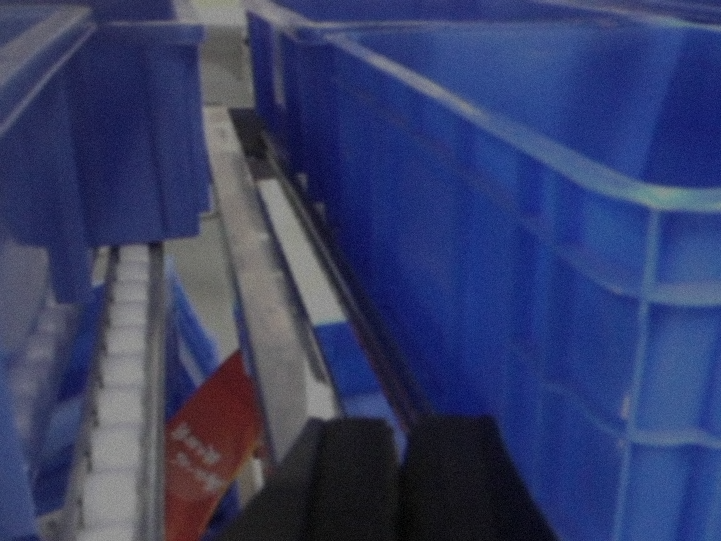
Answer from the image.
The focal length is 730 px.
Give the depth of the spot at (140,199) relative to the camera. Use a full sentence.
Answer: The camera sees the spot at (140,199) at a depth of 579 mm.
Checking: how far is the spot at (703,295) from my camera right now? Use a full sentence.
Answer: As far as I can tell, the spot at (703,295) is 207 mm from the camera.
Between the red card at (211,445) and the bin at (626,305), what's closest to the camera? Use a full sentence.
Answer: Out of the red card at (211,445) and the bin at (626,305), closest to the camera is the bin.
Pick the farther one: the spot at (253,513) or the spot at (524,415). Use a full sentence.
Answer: Of the two, the spot at (253,513) and the spot at (524,415), the farther is the spot at (524,415).
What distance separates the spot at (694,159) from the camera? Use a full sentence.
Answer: Along the camera's viewing axis, the spot at (694,159) is 607 mm out.
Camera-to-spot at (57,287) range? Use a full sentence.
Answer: The camera sees the spot at (57,287) at a depth of 449 mm.
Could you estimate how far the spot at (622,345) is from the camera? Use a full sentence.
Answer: Looking through the camera, the spot at (622,345) is about 218 mm away.
